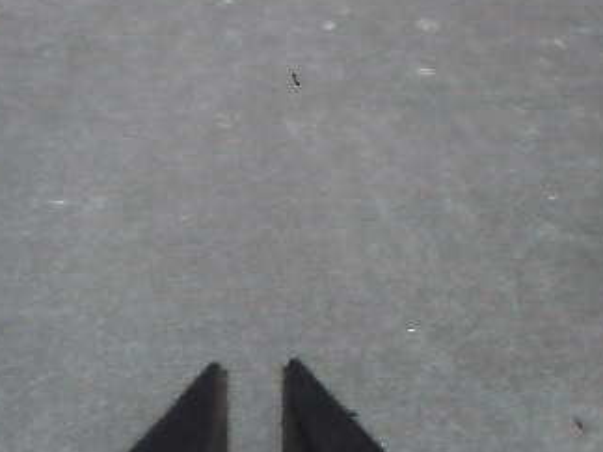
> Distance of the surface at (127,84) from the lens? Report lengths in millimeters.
472 millimeters.
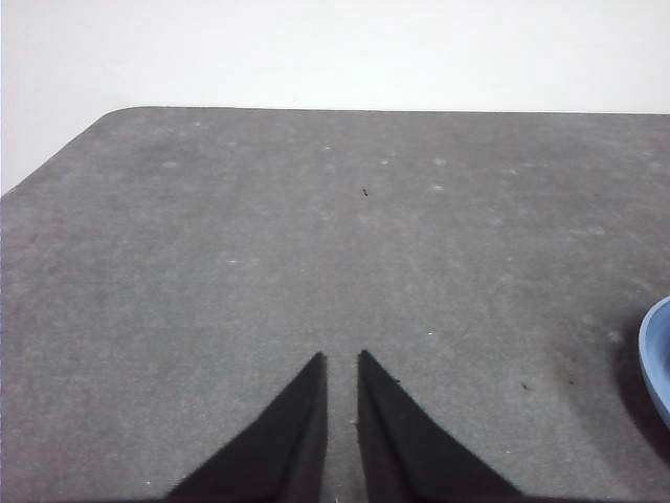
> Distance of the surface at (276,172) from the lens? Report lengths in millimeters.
529 millimeters.
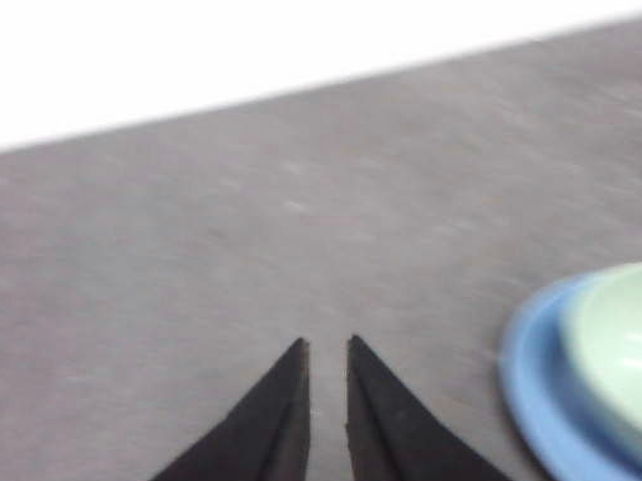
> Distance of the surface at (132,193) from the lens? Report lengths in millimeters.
600 millimeters.
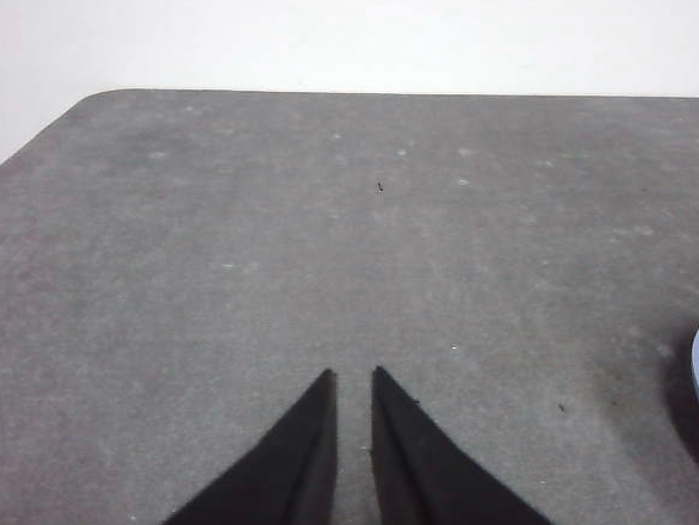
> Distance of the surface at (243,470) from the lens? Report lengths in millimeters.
81 millimeters.
